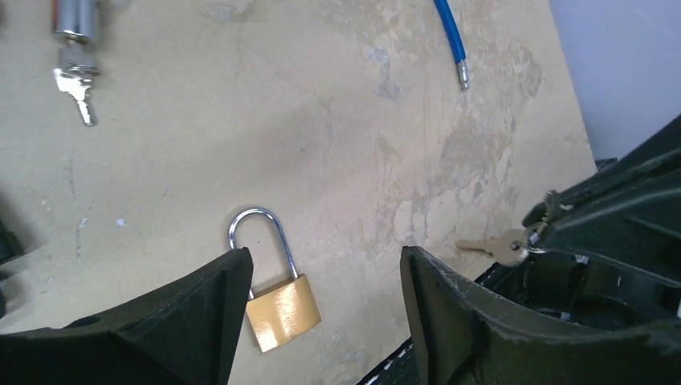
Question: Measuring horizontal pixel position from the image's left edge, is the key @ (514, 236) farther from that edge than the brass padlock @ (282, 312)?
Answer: yes

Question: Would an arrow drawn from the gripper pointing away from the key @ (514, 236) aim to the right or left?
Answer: left

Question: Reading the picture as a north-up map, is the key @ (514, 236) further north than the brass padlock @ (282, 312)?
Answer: yes

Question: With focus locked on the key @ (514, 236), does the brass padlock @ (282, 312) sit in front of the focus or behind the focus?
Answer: behind the focus

